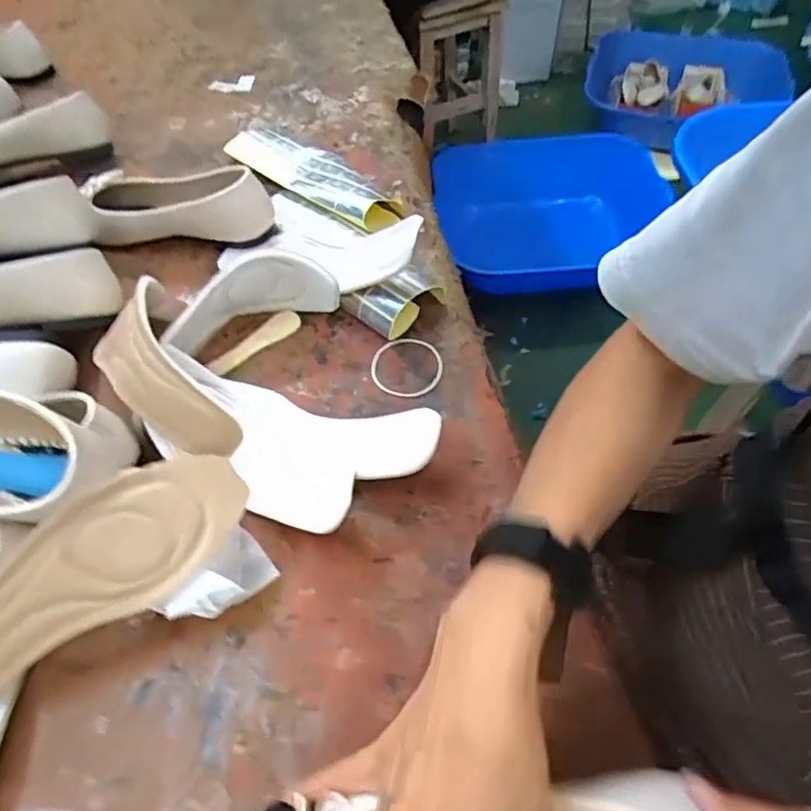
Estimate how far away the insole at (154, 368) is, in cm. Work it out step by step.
Edge pixels: (136, 284), (231, 455)
True span across the line of sight ≈ 15.3 cm
Apparent span = sqrt((231 - 136)^2 + (455 - 284)^2) = 196 px
Focal length ≈ 590 px
Depth = focal length * true span / apparent span = 590 * 15.3 / 196 = 46.1 cm
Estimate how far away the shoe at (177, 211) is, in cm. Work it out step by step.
Edge pixels: (92, 208), (272, 204)
True span across the line of sight ≈ 19.1 cm
Apparent span = sqrt((272 - 92)^2 + (208 - 204)^2) = 180 px
Depth = focal length * true span / apparent span = 590 * 19.1 / 180 = 62.6 cm
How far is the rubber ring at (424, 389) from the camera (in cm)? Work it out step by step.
Edge pixels: (369, 368), (443, 368)
True span across the line of sight ≈ 6.7 cm
Apparent span = 443 - 369 = 74 px
Depth = focal length * true span / apparent span = 590 * 6.7 / 74 = 53.4 cm
